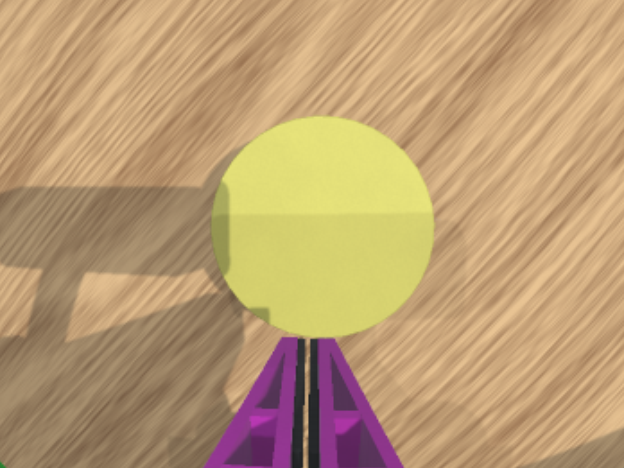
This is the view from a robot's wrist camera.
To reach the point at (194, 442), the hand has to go left.
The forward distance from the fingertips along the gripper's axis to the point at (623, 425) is 56 mm.
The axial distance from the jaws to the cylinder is 48 mm.
